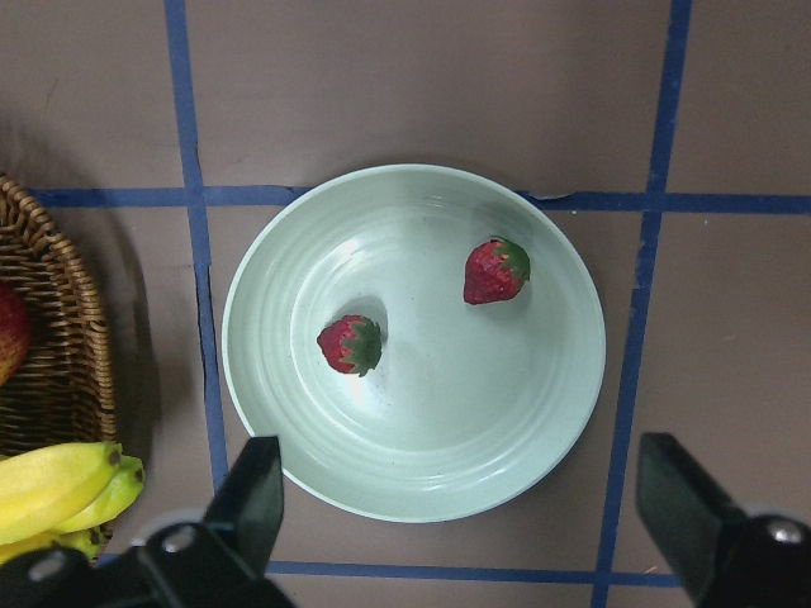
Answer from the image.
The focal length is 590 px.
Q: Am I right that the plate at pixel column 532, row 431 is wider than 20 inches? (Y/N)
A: N
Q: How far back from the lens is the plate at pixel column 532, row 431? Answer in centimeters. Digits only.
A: 32.9
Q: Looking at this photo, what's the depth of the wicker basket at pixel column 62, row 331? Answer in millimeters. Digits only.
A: 324
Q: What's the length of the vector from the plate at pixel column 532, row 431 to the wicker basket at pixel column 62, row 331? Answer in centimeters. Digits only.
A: 26.5
